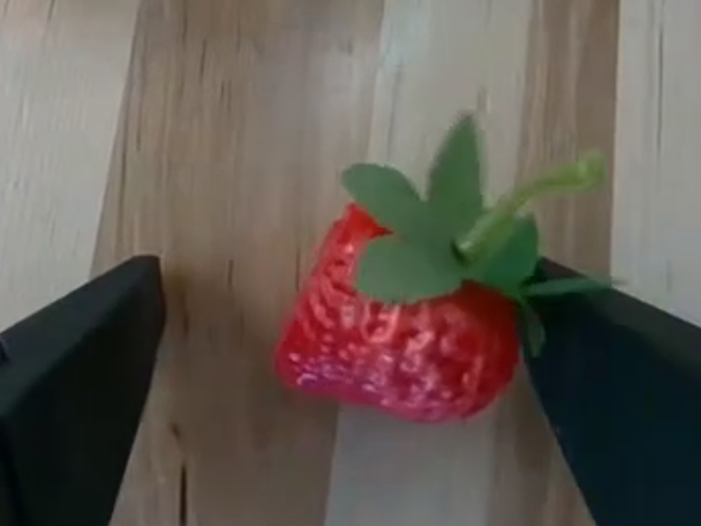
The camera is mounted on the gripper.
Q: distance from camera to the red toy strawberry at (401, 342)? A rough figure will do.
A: 9 centimeters
